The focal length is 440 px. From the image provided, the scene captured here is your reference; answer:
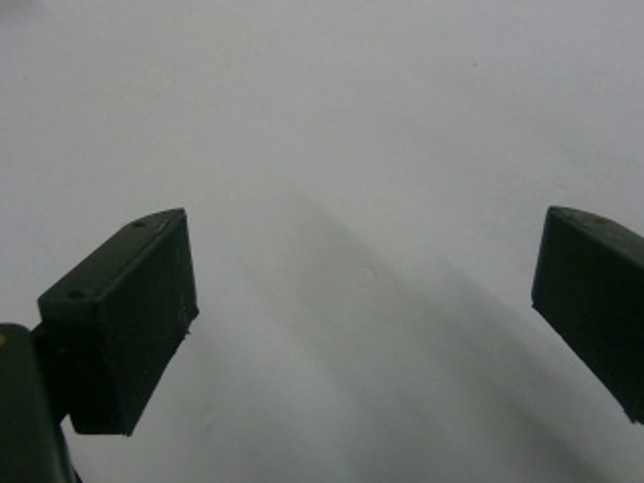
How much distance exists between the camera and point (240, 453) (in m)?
0.123

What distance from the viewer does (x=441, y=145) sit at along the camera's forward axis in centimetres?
15.1

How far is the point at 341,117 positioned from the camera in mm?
165

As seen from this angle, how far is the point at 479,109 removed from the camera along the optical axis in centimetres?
15.3

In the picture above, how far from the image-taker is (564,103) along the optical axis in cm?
14.7

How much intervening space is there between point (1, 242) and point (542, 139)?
0.670 feet

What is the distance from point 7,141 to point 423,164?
0.601ft

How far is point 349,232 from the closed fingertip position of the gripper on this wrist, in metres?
0.035

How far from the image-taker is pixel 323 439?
12.1 centimetres

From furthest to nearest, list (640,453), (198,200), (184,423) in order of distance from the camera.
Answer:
1. (198,200)
2. (184,423)
3. (640,453)

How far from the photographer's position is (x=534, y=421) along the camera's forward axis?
0.112 meters

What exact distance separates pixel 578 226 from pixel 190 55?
0.175 metres

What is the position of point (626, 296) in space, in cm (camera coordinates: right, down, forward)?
(5.2, 0.9, 7.2)

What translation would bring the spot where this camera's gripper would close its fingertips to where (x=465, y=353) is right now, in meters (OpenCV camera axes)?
(0.029, 0.025, 0.010)

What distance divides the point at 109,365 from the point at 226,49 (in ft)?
0.529

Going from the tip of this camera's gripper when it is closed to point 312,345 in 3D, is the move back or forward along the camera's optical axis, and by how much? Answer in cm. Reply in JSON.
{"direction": "forward", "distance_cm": 2.1}

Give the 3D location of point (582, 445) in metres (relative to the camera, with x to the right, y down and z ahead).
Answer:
(0.066, 0.052, 0.108)

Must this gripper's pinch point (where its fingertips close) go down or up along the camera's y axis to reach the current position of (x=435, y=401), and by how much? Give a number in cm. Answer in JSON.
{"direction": "down", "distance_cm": 3.8}

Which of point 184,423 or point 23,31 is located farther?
point 23,31

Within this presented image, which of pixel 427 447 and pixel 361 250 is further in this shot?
pixel 361 250

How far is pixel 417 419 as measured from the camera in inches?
4.67

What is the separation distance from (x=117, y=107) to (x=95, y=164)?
1.14 inches

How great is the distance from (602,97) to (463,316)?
0.091 metres

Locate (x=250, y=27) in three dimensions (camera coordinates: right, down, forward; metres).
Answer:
(-0.032, -0.096, 0.195)

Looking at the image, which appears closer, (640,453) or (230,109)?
(640,453)

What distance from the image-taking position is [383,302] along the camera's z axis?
0.134 m

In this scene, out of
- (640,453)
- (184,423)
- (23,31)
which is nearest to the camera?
(640,453)
